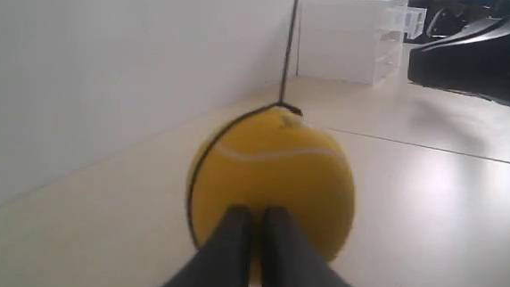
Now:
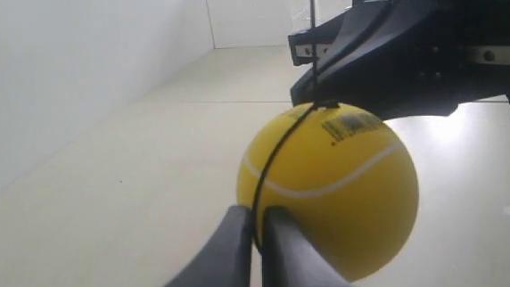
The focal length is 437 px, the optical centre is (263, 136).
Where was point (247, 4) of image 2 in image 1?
[336, 41]
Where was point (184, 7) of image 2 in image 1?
[279, 34]
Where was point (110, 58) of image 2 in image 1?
[210, 66]
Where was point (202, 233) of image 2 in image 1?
hidden
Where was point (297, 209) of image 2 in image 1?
moved
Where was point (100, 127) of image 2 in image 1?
[190, 124]
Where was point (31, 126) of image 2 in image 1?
[140, 110]
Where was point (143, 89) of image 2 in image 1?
[231, 99]
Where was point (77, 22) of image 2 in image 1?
[193, 32]
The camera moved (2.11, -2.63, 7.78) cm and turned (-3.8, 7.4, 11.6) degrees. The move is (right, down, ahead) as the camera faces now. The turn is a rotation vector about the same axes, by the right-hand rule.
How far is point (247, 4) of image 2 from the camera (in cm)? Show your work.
Match in image 1: (336, 41)
Lens distortion: small
With the camera's turn undone = (336, 41) rotated by (3.8, -7.4, -11.6) degrees = (256, 4)
Disparity in x = 256 - 247 = 9 px, too small to triangulate
Depth ~ 114.4 cm
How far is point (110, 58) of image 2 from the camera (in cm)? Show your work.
Match in image 1: (210, 66)
Lens distortion: small
With the camera's turn undone = (210, 66) rotated by (3.8, -7.4, -11.6) degrees = (134, 52)
Disparity in x = 134 - 110 = 24 px
Pixels from centre = 134 - 263 = -129 px
Depth = (focal length * move right - pixels from centre * move ahead) / disparity = (437 * 2.11 - (-129) * 7.78) / 24 = (922.07 - (-1003.62)) / 24 = 1925.69 / 24 = 80.2 cm
